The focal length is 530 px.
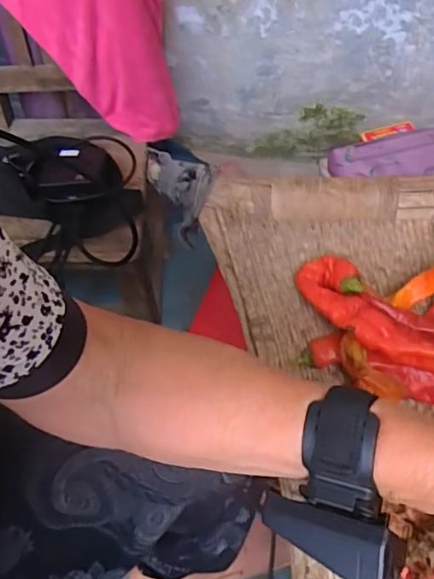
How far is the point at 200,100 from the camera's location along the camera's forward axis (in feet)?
3.146

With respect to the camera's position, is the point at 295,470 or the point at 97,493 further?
the point at 97,493

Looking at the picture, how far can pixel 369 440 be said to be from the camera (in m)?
0.261

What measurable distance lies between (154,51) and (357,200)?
1.566 ft

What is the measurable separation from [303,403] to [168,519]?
147 millimetres

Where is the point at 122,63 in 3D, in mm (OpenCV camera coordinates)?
(-137, -329, 748)

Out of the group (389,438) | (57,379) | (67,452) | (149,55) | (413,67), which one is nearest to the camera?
(389,438)

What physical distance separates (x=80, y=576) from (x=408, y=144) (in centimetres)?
81.8

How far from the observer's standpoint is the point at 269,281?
18.36 inches

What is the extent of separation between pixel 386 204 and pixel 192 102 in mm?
607

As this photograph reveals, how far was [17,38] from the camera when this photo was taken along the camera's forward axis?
2.498ft

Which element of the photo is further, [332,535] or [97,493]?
[97,493]

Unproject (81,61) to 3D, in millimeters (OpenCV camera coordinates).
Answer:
(-199, -337, 756)

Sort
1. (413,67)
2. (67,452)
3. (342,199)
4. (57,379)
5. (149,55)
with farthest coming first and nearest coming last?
(413,67) → (149,55) → (342,199) → (67,452) → (57,379)

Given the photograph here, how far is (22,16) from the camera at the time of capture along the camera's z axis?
28.58 inches

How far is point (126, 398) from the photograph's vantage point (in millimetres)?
300

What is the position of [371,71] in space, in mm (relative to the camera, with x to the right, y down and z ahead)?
(275, -389, 912)

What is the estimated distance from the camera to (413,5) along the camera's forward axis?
2.668 ft

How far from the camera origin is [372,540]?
0.256 metres

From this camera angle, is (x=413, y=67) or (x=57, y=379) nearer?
(x=57, y=379)

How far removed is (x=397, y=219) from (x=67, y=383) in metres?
0.318

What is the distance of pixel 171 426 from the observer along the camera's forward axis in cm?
29.4

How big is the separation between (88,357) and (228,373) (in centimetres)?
7.8
